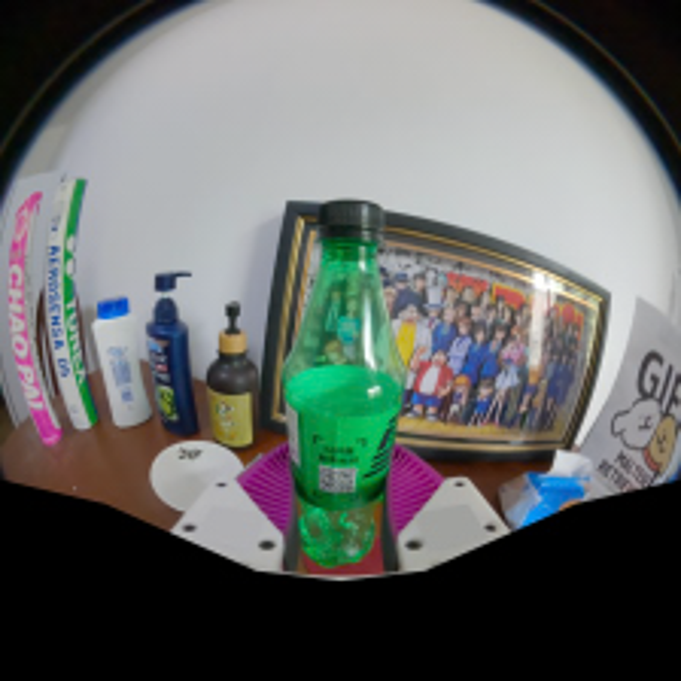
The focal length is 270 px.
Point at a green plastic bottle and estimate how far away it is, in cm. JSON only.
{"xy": [345, 372], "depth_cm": 9.0}
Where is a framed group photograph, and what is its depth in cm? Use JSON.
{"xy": [515, 338], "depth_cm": 35.2}
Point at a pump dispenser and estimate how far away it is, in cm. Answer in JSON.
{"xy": [232, 381], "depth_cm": 30.8}
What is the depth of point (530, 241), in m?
0.356
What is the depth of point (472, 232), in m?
0.317
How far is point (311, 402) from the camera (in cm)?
9.0
